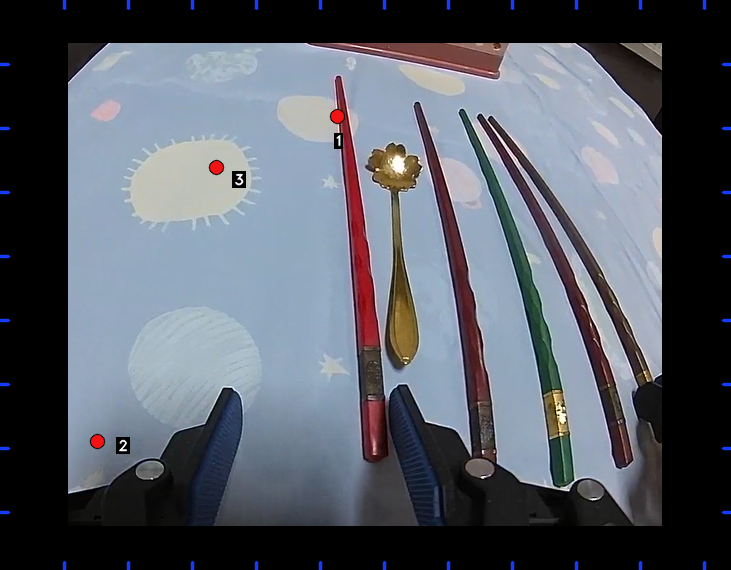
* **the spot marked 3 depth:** 17.5 cm
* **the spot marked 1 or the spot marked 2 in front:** The spot marked 2
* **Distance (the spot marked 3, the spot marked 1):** 8.3 cm
